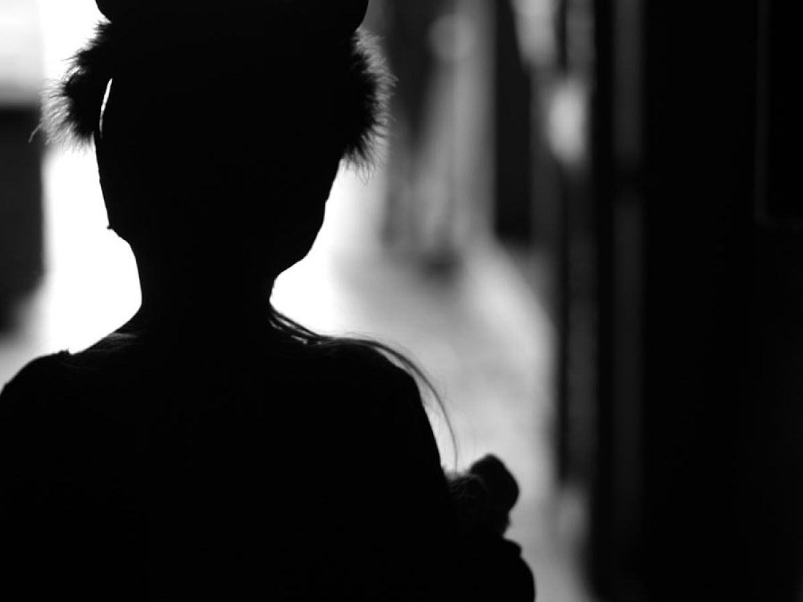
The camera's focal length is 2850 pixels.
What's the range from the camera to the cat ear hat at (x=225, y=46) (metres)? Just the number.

1.84

